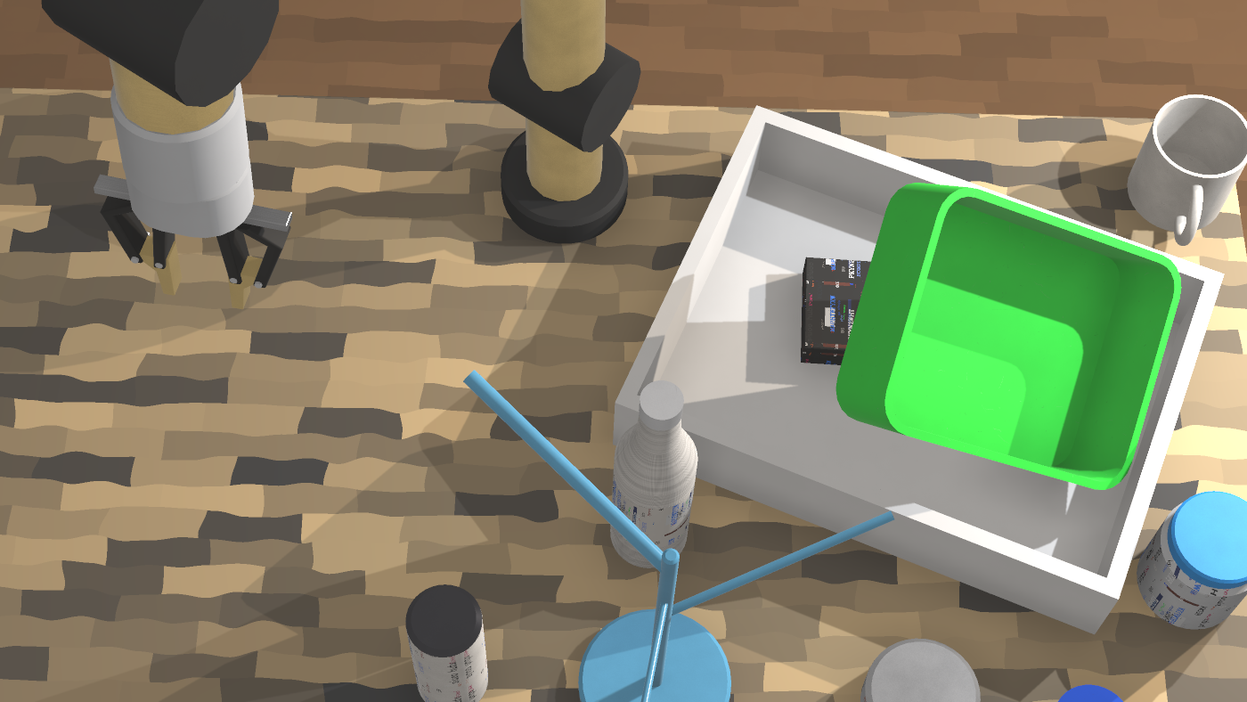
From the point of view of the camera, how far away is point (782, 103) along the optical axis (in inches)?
110.25

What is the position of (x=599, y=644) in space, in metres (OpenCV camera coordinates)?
(-0.018, 0.220, 1.507)

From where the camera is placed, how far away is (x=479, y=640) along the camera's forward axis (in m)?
1.396

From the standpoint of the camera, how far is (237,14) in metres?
1.014

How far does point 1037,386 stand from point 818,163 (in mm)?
266

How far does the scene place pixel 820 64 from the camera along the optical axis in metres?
2.834

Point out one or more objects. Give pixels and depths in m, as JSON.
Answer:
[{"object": "bin", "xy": [1008, 334], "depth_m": 1.555}, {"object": "bottle", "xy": [655, 473], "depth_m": 1.414}]

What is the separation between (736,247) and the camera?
5.527ft

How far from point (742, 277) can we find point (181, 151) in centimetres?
68.8

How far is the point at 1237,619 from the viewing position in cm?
154.5

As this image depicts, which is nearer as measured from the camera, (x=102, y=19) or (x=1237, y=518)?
(x=102, y=19)

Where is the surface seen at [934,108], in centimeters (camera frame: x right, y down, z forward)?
(43.4, -33.8, 280.4)

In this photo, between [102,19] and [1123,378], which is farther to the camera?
[1123,378]

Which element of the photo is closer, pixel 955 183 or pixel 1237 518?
pixel 1237 518

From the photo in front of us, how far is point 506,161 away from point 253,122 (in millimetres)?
231

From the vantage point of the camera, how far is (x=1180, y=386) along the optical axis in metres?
1.553

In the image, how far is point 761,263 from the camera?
167.8cm

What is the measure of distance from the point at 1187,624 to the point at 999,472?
18.4cm
